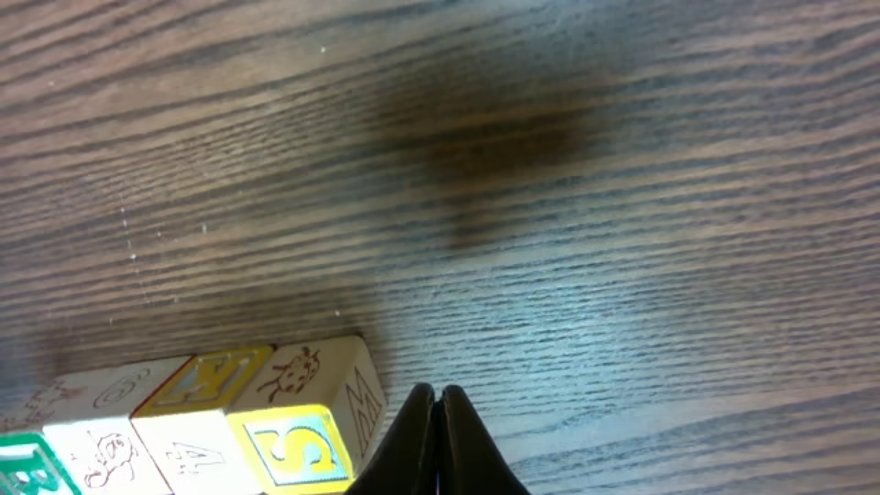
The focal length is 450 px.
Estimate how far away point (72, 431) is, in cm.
12.4
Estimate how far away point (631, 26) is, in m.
0.096
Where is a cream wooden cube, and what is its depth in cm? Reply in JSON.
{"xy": [307, 413], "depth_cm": 11.0}
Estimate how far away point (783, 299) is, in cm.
11.3
